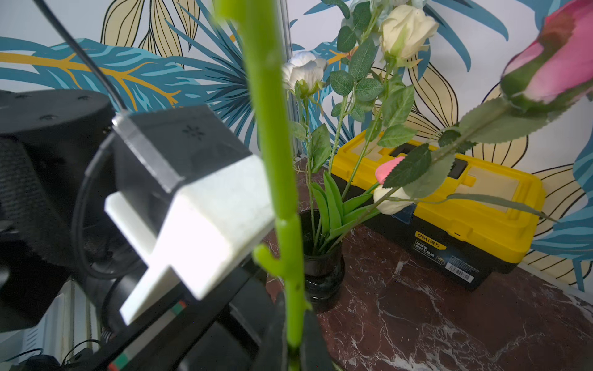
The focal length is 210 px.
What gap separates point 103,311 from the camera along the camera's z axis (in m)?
0.120

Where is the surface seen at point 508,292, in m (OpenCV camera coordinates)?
(0.415, 0.195, 0.396)

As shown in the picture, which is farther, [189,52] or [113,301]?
[189,52]

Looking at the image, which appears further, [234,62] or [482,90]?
[234,62]

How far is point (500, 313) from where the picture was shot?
37.3 centimetres

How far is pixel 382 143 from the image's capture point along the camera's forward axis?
0.299 metres

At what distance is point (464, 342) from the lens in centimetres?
35.1

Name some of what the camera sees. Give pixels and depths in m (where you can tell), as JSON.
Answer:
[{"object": "yellow toolbox", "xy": [481, 205]}, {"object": "black vase", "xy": [321, 273], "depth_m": 0.335}]

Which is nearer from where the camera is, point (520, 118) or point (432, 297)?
point (520, 118)

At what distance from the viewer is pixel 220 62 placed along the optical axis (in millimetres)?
575

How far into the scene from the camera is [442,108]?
440mm

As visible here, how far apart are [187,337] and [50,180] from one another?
0.308 feet

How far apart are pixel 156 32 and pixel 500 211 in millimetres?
729

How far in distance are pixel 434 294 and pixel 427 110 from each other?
0.359 metres

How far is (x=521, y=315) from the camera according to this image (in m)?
0.367

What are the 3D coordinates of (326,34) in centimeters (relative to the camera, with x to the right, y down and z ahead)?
(9.5, -37.2, 56.3)

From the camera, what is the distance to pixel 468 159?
415mm

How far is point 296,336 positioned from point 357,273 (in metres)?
0.435
